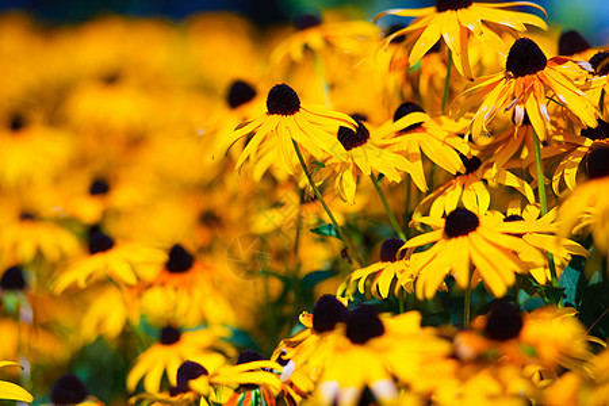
The breadth of the yellow flower near (525, 91) is about 6 centimeters.
The dark cone of flower near (525, 58) is approximately 2 centimeters in width.
